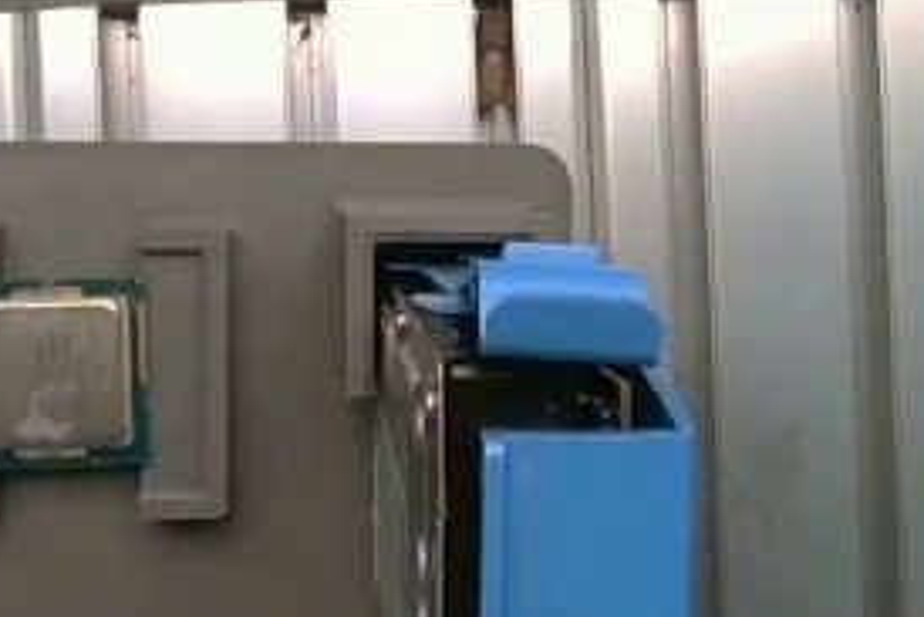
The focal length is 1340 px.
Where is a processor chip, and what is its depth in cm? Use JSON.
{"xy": [52, 379], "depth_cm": 26.1}
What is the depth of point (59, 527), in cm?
27.3
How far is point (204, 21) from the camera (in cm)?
28.4
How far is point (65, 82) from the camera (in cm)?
28.2
